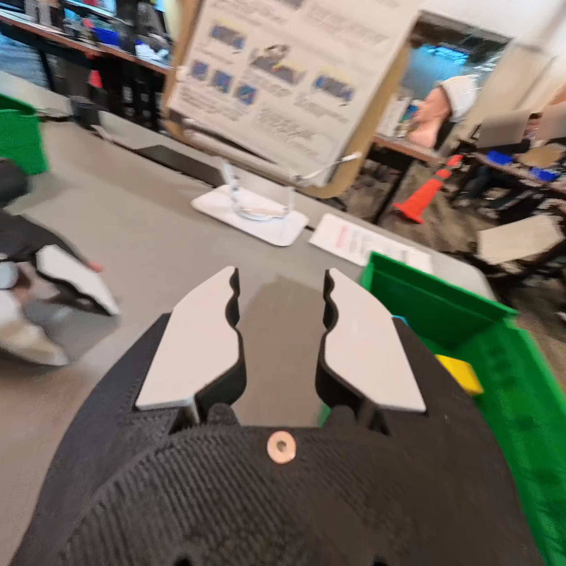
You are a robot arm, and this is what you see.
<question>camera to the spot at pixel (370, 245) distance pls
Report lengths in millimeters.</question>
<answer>569 mm</answer>
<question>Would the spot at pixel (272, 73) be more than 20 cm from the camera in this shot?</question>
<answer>Yes</answer>
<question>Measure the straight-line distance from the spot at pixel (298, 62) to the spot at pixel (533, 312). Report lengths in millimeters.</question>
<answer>2678 mm</answer>
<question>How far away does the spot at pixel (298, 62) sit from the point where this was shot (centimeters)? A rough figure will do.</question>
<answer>33 cm</answer>
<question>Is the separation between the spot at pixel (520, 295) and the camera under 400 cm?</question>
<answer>Yes</answer>
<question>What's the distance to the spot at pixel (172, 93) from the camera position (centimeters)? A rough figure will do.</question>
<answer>38 cm</answer>
